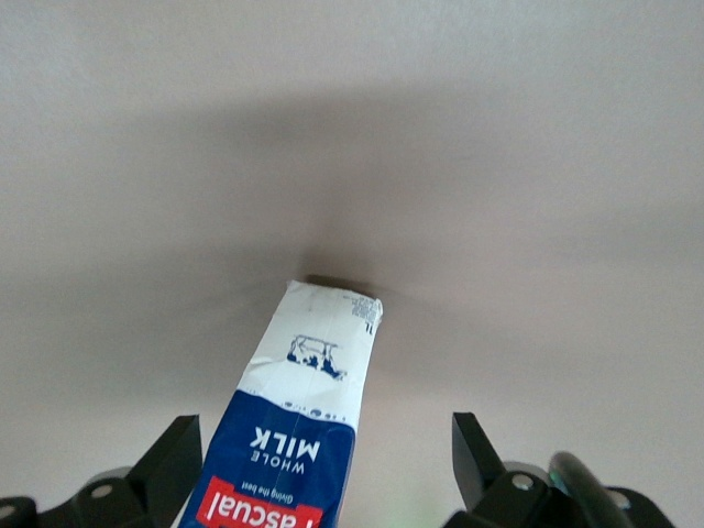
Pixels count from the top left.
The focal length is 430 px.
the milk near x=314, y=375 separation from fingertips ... 5.5 cm
